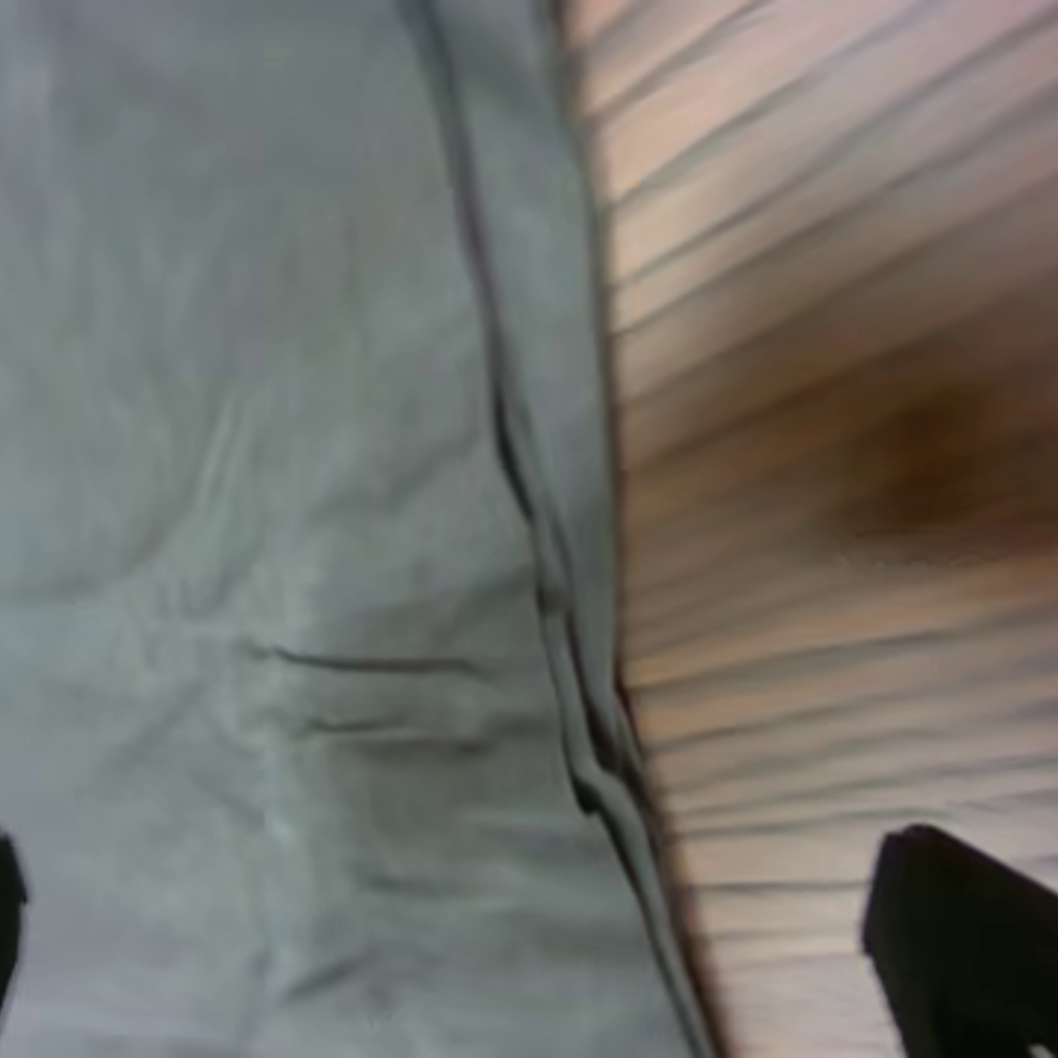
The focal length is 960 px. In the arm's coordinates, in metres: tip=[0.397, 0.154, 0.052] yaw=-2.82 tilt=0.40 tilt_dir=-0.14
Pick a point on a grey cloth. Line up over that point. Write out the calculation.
Grey cloth: pixel (63, 412)
Going straight down, the gripper lands at: (582, 660)
Error right in the image ≈ -0.100 m
Error up in the image ≈ 0.033 m
Image right, in the arm's axes = (cos(yaw), sin(yaw)) = (cos(-2.82), sin(-2.82)) = (-0.949, -0.316)
Image up, in the arm's axes = (-sin(yaw), cos(yaw)) = (0.316, -0.949)
Move = error right × image right + error up × image up = -0.100 × (-0.949, -0.316) + 0.033 × (0.316, -0.949) = (0.105, 0.000) m
Target = tip + move = (0.397, 0.154) + (0.105, 0.000) = (0.502, 0.154) m
Length of the move = √(0.105² + 0.000²) = 0.105 m
Lined up before moving (within 0.02 m)? 0.105 ≥ 0.02, so no
